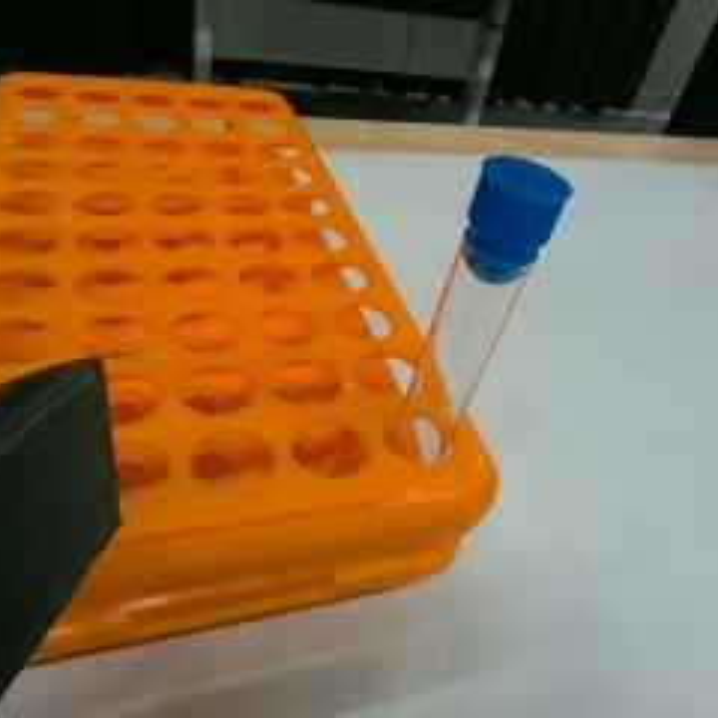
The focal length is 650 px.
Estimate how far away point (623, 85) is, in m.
2.520
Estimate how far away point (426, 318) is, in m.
0.281
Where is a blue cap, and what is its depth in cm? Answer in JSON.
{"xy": [522, 192], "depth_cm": 11.1}
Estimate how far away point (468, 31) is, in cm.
173.3
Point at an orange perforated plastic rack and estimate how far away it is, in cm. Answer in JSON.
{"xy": [163, 252], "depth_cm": 20.0}
